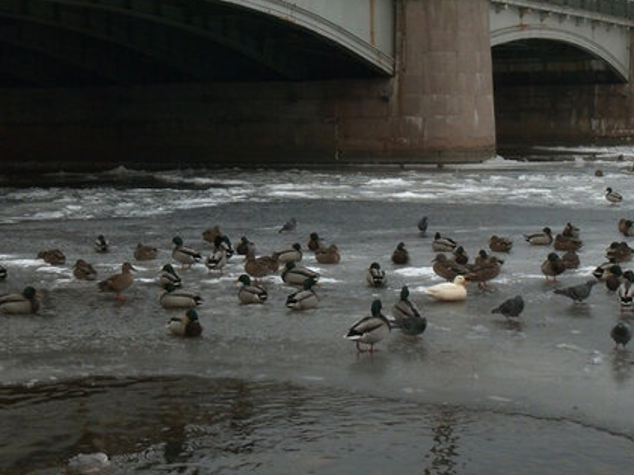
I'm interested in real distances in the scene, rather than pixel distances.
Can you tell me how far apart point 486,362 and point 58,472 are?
3.54 m

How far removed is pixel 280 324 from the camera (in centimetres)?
1047

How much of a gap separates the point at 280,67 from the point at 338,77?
2.56m

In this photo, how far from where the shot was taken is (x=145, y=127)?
45.2 metres

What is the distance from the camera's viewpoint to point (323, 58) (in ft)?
128

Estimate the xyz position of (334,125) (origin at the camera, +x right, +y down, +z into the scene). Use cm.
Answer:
(64, -381, 4029)

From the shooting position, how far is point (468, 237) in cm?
1758

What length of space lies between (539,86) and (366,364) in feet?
180

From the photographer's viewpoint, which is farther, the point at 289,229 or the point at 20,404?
the point at 289,229

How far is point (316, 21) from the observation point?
1324 inches

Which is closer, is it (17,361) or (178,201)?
(17,361)

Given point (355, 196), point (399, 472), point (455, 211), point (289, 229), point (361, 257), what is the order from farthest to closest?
point (355, 196)
point (455, 211)
point (289, 229)
point (361, 257)
point (399, 472)

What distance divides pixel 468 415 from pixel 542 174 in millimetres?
26738

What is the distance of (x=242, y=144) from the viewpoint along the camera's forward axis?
141 feet

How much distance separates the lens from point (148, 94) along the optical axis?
147 feet

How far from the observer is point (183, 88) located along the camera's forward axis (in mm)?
44167

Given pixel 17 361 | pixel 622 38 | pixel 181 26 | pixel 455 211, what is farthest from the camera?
pixel 622 38

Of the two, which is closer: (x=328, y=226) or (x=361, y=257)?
(x=361, y=257)

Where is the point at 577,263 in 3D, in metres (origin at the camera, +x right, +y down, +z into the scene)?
(2.93, 0.29, 12.97)

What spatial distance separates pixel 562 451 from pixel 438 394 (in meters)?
1.49

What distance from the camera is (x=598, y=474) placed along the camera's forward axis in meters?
5.88

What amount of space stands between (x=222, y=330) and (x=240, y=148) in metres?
33.1

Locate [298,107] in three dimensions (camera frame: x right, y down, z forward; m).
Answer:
(-0.60, -4.51, 41.26)
